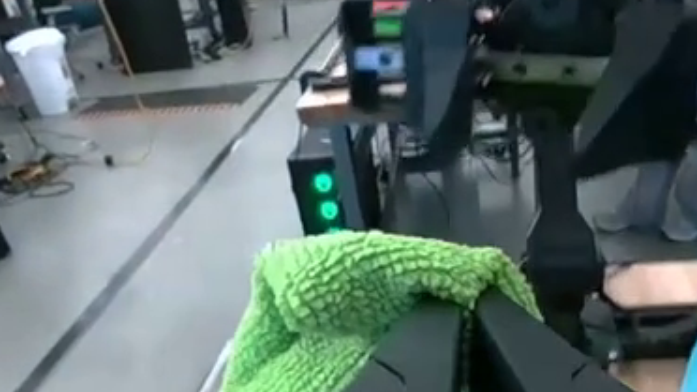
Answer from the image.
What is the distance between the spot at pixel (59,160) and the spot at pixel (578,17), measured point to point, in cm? ~433.5 cm
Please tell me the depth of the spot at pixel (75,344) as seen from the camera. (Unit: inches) About 92.9 in.
